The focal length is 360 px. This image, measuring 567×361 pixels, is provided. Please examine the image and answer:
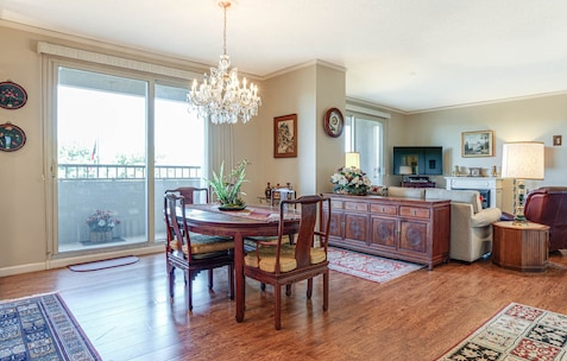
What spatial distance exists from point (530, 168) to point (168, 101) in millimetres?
4836

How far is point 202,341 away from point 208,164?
136 inches

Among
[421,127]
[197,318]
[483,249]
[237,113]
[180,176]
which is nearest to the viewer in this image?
[197,318]

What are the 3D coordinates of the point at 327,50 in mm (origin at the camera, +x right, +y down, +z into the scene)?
(605, -1736, 4777)

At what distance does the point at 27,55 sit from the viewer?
429 cm

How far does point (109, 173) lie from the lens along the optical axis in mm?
4881

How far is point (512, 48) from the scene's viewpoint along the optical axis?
4.45 m

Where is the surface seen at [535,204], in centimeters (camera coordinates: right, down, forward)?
(338, 33, 448)

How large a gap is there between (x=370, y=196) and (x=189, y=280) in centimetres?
284

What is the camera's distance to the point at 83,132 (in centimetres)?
471

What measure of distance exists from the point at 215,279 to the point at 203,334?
1.31 metres

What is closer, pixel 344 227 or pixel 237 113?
pixel 237 113

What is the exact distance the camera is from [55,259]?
4448mm

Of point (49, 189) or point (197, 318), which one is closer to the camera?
point (197, 318)

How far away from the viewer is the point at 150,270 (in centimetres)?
421

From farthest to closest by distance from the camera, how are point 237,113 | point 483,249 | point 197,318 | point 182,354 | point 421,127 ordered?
point 421,127
point 483,249
point 237,113
point 197,318
point 182,354

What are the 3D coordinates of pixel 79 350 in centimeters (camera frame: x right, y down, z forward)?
(-128, 108, 237)

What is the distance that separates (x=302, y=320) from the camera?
2.72 meters

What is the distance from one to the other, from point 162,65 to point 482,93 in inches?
239

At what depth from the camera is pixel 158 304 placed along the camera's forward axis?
312 cm

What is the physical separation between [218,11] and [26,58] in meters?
2.29

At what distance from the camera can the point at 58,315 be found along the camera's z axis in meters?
2.94
